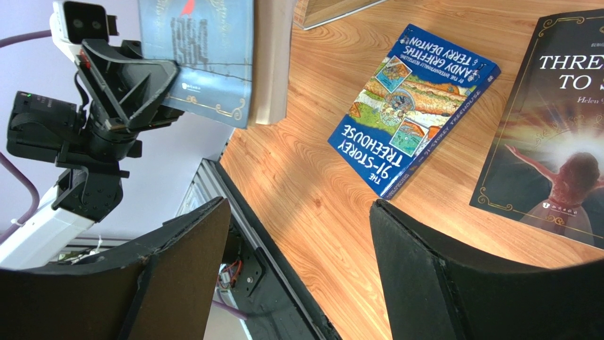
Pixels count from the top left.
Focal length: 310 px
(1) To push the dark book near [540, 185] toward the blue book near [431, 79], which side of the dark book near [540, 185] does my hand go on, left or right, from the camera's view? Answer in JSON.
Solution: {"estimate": "right"}
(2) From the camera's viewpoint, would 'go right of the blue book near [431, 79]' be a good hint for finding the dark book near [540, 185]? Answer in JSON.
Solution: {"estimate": "yes"}
